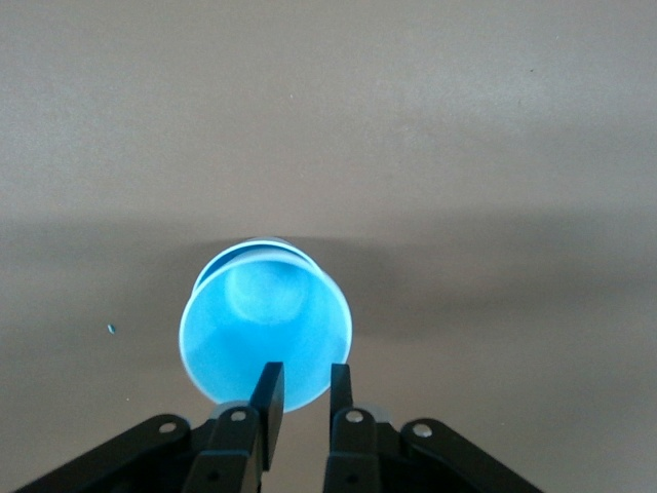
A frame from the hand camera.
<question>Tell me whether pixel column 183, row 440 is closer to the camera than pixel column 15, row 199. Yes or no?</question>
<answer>yes</answer>
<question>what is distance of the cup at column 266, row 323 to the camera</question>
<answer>It's about 0.273 m away.</answer>
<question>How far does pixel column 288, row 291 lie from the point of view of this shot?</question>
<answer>I'd estimate 0.275 m.</answer>
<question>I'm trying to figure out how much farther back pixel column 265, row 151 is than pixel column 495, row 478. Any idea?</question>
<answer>Pixel column 265, row 151 sits 0.188 m further back.</answer>
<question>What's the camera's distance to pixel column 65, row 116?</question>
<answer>That's 0.261 m.</answer>
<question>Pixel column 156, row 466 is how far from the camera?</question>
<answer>Around 0.103 m.</answer>
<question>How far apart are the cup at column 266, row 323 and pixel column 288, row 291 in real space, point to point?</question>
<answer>Just about 0.027 m.</answer>
